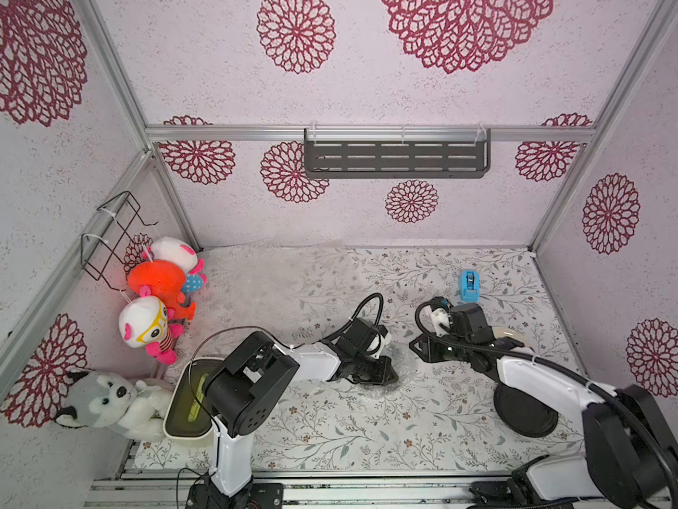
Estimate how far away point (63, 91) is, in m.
0.698
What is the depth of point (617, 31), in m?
0.788
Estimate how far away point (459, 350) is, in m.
0.745
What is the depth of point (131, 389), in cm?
75.0
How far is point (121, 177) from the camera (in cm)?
87.8
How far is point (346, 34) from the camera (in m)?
0.787
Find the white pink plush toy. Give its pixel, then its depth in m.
(176, 251), 0.961 m
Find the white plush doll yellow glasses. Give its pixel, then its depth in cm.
(143, 322), 81.4 cm
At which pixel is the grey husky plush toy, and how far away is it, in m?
(136, 410), 0.772 m
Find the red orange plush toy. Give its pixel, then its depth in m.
(161, 279), 0.898 m
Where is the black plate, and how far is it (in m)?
(521, 421), 0.842 m
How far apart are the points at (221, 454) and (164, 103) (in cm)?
83.9
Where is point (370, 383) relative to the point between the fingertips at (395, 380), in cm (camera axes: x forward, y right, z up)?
-7.7, -7.0, 1.4
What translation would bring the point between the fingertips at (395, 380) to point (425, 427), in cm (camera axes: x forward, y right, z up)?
-6.0, 6.4, -9.7
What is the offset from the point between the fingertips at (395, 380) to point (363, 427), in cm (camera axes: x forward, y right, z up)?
-6.1, -8.5, -9.5
